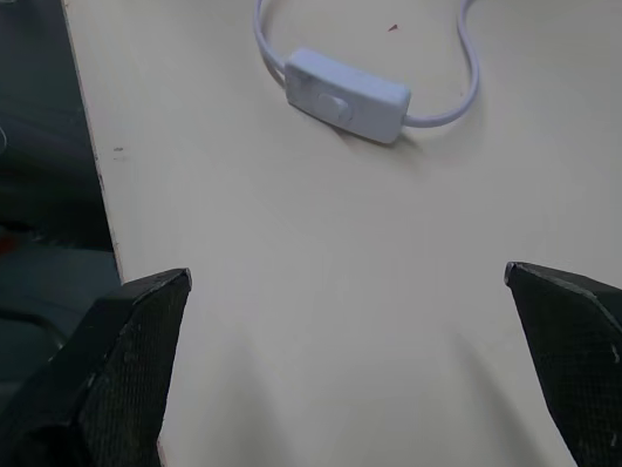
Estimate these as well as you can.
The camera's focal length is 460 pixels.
Of pixel (x=79, y=238) and pixel (x=244, y=107), the lower depth value goes to pixel (x=244, y=107).
Of pixel (x=334, y=433) and pixel (x=552, y=396), the lower depth value goes to pixel (x=552, y=396).
Of pixel (x=34, y=216) and pixel (x=539, y=352), the lower depth value goes to pixel (x=539, y=352).
From where the picture was taken, pixel (x=244, y=93) is about 22.8cm away.
The estimated distance from pixel (x=552, y=396) to pixel (x=244, y=107) is 18.3cm.
